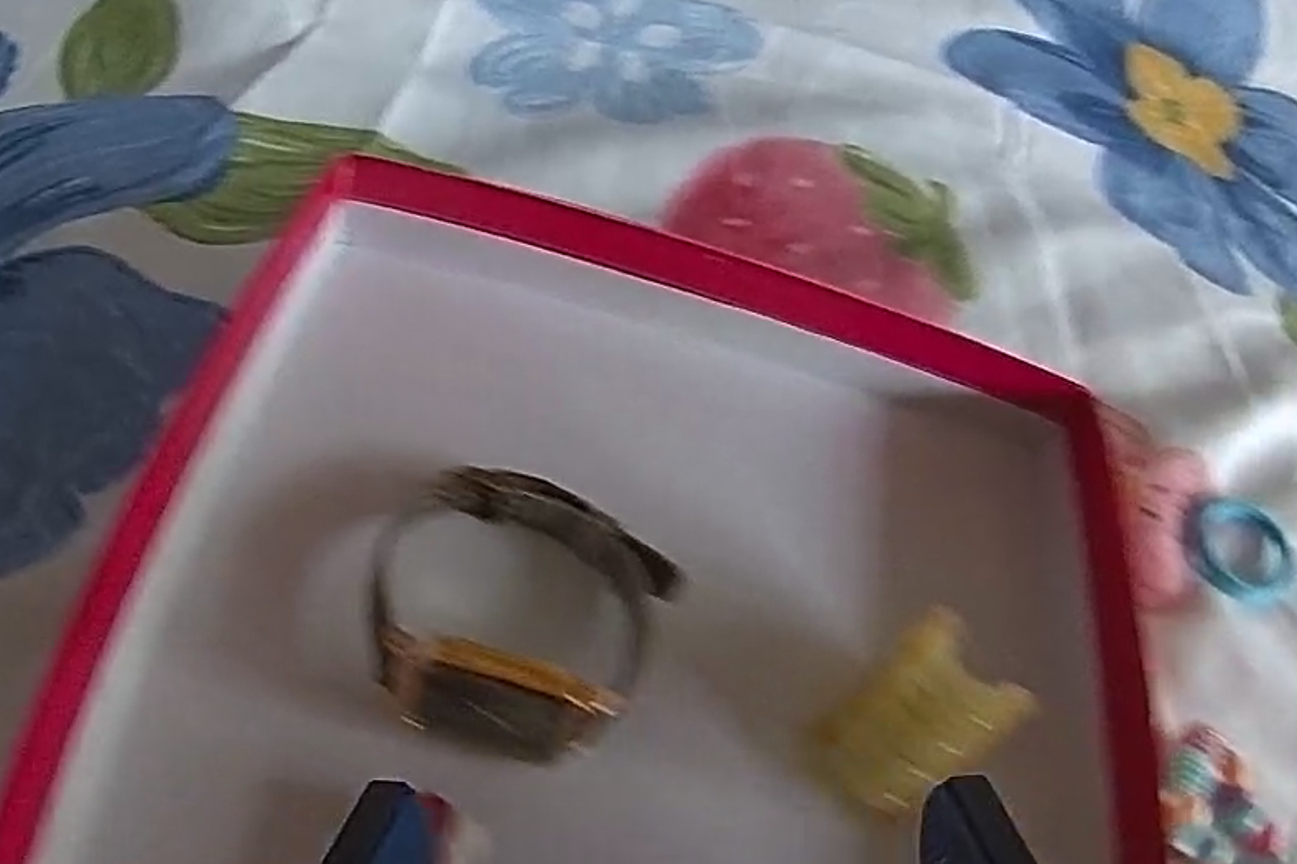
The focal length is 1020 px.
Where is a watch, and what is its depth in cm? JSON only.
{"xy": [527, 708], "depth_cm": 17.9}
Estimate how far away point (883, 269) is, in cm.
33.7
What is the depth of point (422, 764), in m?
0.183
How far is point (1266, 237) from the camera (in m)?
0.444
